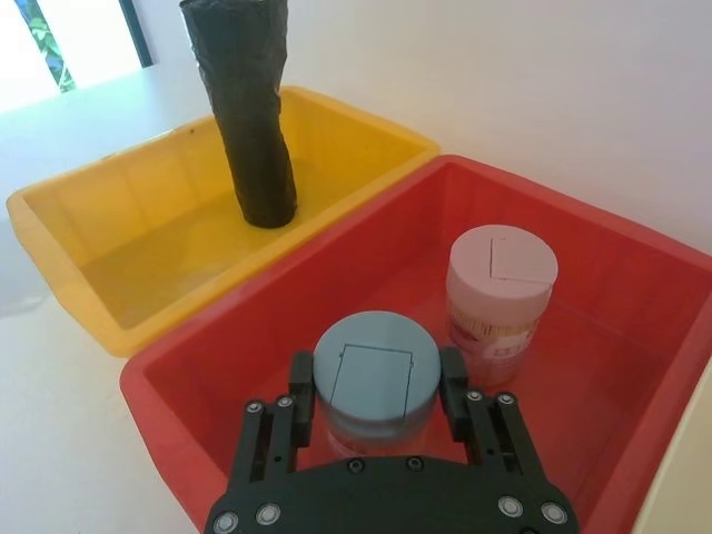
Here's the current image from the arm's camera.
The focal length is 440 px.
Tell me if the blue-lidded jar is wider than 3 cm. Yep
